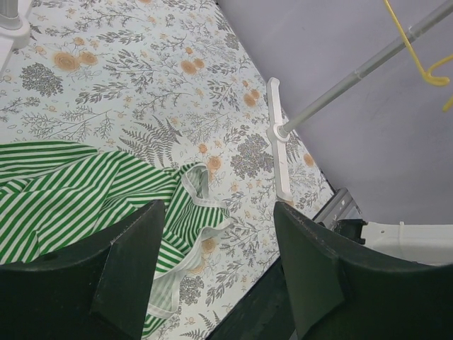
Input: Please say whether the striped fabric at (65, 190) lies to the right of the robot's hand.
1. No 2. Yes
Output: 1
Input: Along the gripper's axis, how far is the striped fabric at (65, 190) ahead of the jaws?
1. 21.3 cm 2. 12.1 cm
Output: 2
